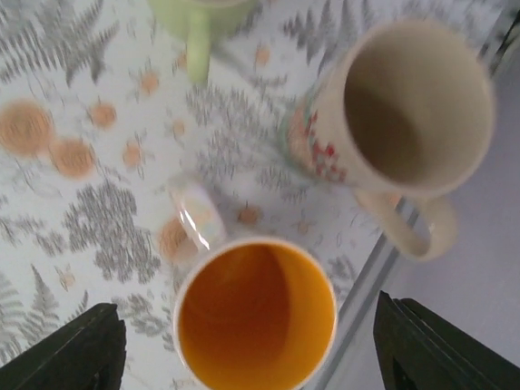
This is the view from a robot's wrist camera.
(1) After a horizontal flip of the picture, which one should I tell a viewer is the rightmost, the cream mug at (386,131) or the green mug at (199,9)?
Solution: The green mug.
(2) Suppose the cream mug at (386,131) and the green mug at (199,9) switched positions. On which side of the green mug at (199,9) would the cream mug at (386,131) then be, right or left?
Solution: Left.
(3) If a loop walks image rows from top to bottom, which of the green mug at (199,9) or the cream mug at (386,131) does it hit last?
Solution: The cream mug.
